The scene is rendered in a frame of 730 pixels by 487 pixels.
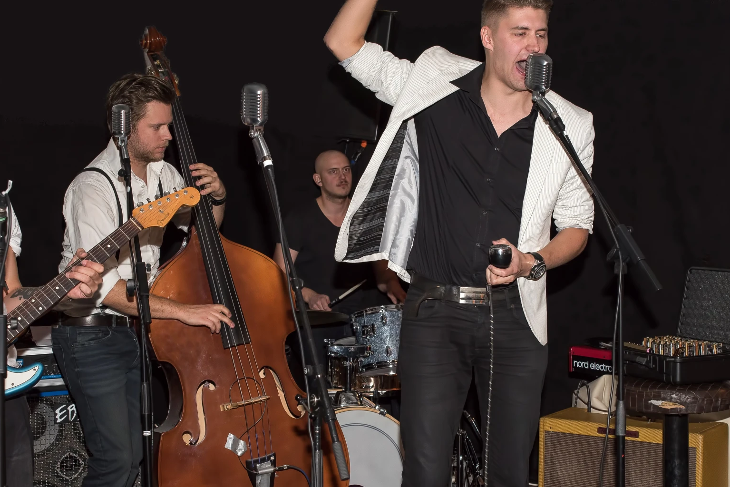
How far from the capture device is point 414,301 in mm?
3014

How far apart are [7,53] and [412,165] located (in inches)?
89.0

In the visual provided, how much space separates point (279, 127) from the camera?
559 cm

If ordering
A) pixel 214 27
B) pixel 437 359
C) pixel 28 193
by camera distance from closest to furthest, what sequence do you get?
pixel 437 359
pixel 28 193
pixel 214 27

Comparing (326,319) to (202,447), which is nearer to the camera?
(202,447)

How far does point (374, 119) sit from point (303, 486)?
2391 mm

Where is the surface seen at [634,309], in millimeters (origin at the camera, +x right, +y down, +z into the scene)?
(1592, 395, 5515)

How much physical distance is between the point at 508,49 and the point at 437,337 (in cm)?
94

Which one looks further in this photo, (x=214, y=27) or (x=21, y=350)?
(x=214, y=27)

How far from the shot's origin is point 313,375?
232cm

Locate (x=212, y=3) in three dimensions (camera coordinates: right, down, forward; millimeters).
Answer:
(-862, -1354, 5238)

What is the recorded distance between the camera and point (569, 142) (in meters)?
2.65

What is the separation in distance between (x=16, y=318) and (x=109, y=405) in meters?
0.93

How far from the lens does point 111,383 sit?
3.57 meters

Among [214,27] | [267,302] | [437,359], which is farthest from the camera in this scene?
[214,27]

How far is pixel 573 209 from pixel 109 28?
2.69 m

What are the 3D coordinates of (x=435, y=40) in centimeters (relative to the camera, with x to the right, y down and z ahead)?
(46, -132, 607)

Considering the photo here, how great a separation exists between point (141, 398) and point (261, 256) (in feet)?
3.05

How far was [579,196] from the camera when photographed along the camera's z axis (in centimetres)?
324

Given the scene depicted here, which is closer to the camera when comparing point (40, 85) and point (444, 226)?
point (444, 226)

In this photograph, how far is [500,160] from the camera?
305cm

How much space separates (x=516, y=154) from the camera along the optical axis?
3.06m

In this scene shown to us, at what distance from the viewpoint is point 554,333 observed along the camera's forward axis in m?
5.79
